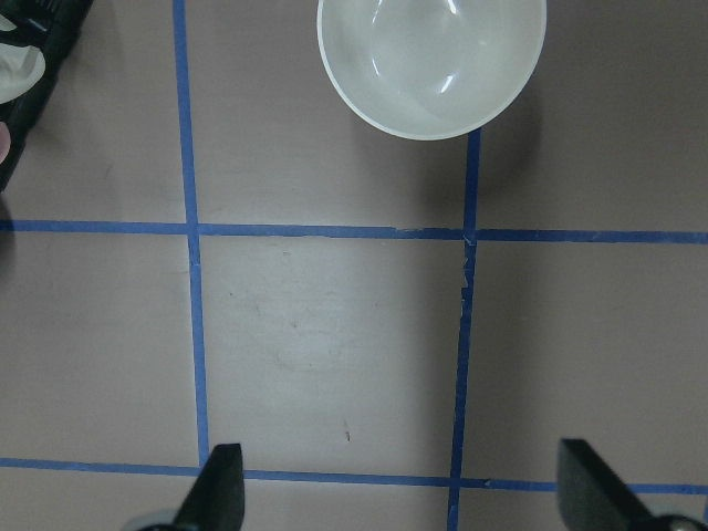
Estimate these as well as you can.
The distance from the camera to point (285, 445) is four hundred eighty-two millimetres.
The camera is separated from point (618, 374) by four hundred fifty-three millimetres.
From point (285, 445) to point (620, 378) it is three hundred nine millimetres.
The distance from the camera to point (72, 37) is four hundred eight millimetres.
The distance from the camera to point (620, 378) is four hundred fifty-four millimetres.
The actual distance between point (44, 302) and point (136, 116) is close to one hundred eighty-nine millimetres.
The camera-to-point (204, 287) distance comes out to four hundred fifty-two millimetres.
